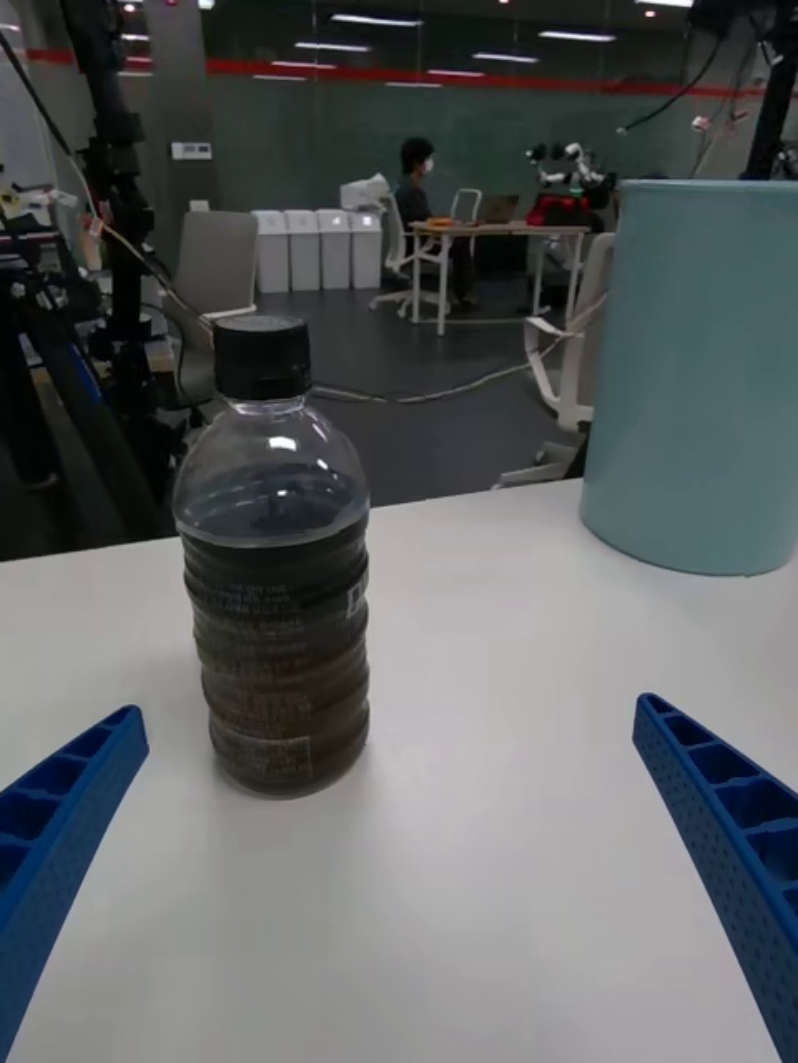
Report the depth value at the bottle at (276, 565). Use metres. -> About 0.211 metres from the camera.
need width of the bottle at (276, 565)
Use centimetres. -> Something like 6.5 centimetres.
